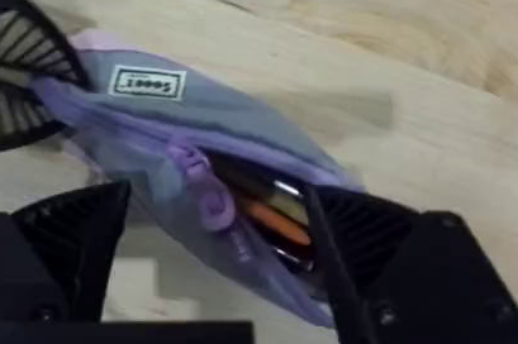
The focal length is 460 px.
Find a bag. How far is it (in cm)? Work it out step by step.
Position in the image: (176, 133)
Endpoints: (163, 226), (267, 106)
Span in pixels = sqrt((267 - 163)^2 + (226 - 106)^2) = 159 px
Physical span ≈ 7.9 cm
Depth = focal length * physical span / span in pixels = 460 * 7.9 / 159 = 22.9 cm
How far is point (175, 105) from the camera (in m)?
0.221
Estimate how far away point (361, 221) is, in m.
0.154
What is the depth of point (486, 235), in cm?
32.3
